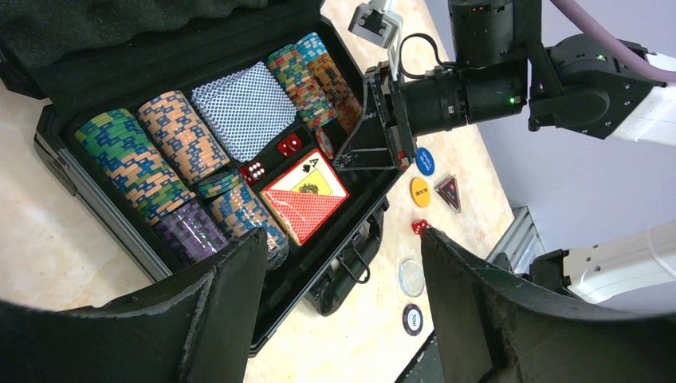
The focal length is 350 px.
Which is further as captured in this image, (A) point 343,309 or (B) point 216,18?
(A) point 343,309

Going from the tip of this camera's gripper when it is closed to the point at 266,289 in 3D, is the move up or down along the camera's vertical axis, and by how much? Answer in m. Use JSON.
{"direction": "down", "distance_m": 0.065}

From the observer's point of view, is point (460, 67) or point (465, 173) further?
point (465, 173)

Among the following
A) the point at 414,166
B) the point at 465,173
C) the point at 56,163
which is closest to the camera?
the point at 56,163

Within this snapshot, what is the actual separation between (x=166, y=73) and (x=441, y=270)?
0.251 m

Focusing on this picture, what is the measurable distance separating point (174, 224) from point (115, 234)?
39 mm

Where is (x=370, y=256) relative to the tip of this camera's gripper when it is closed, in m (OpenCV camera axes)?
(0.031, 0.057, 0.256)

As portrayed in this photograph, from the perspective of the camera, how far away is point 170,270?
23.0 centimetres

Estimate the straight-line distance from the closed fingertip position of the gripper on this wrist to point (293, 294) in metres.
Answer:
0.164

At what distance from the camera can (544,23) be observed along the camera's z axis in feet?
2.204

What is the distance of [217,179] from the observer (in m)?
0.279

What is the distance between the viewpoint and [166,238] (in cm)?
24.4

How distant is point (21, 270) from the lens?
218 millimetres

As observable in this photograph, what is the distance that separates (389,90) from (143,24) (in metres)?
0.200

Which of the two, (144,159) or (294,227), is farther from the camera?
(294,227)

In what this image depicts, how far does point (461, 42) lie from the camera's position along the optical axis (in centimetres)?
28.9

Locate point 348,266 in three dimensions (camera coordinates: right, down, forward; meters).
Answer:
(0.005, 0.082, 0.374)

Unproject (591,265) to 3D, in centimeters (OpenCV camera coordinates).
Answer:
(33.3, 9.9, 45.8)

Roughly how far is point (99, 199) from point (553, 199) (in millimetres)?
851

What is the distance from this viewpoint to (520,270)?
0.714 metres

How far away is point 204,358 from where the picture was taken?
82 millimetres

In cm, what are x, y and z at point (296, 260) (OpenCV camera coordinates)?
(-4.4, 6.4, 32.2)

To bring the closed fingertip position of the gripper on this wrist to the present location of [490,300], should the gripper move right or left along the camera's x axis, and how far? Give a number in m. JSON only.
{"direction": "right", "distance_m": 0.034}

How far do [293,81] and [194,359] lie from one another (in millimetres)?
330

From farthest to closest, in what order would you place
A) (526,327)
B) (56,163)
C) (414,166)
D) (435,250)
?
(414,166)
(56,163)
(435,250)
(526,327)

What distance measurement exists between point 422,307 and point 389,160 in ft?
0.745

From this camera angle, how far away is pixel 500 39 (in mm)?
276
